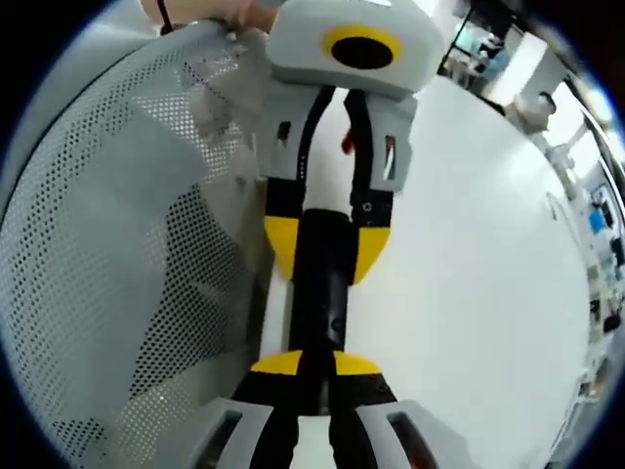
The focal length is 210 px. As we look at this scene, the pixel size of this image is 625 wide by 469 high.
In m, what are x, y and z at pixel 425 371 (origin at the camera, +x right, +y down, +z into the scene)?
(0.094, 0.100, 0.135)

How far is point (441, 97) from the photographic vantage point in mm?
306

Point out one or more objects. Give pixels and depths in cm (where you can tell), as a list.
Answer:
- table (479, 255): 17.4 cm
- mesh panel (116, 255)
- remote control (322, 282): 13.6 cm

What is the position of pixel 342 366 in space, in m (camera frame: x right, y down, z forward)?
(0.014, 0.053, 0.086)

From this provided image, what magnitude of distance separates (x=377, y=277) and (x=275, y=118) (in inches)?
5.24

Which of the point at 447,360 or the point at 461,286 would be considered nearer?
the point at 447,360

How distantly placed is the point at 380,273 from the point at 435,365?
0.323 ft

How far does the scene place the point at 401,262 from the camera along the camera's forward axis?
16.4 centimetres

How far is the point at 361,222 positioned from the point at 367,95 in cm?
7.6

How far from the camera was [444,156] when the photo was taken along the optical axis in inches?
8.64

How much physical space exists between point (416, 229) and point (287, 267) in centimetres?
12.4

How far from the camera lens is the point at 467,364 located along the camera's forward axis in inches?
5.37

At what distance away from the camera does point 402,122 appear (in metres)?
0.093

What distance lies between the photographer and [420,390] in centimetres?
12.9

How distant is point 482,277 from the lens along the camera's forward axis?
6.55 inches

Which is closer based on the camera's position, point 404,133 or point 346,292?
point 404,133

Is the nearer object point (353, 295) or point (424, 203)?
point (353, 295)

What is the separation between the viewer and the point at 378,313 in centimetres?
14.9
